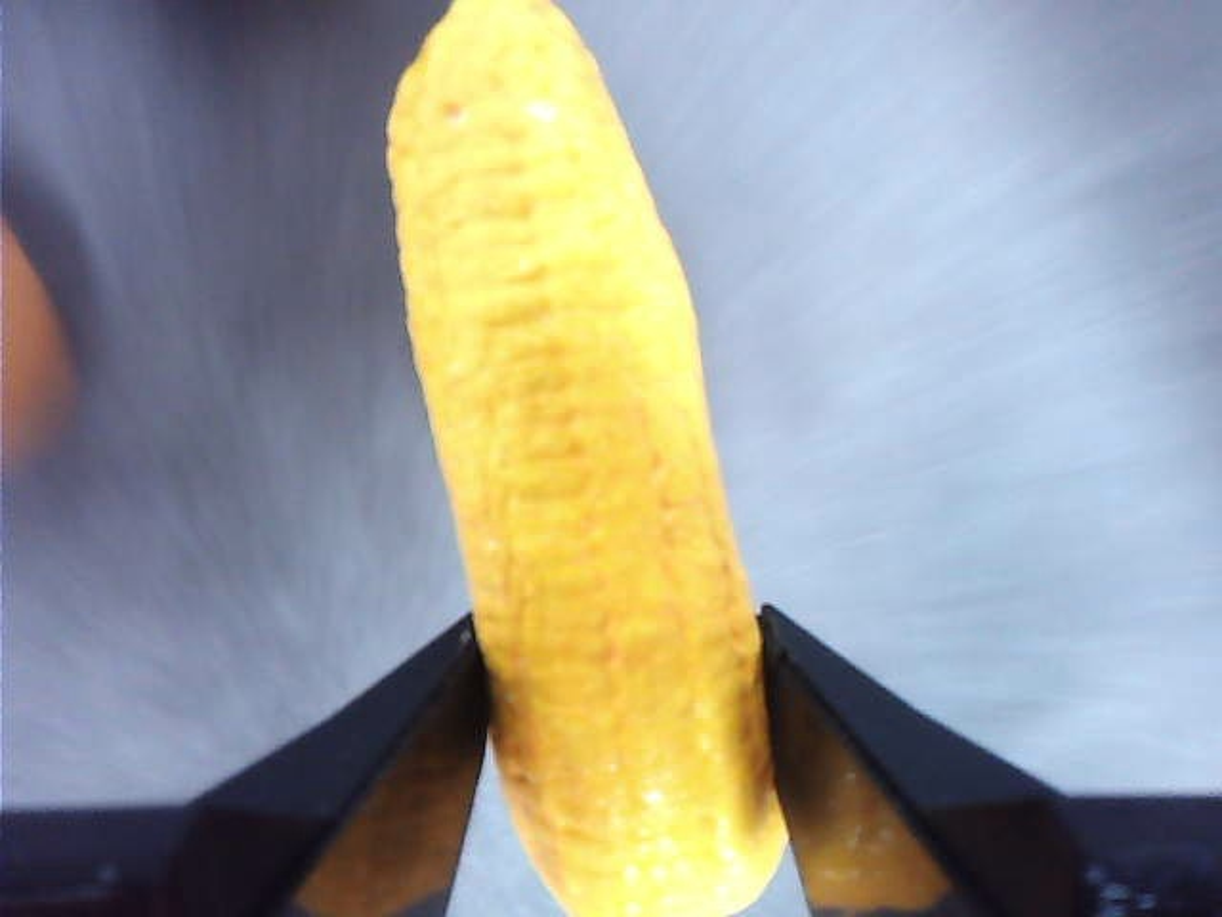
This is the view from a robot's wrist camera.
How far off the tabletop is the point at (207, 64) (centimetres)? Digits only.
0.0
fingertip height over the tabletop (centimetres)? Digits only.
8.6
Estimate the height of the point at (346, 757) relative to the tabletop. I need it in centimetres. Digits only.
13.1
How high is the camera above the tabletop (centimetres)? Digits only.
21.5
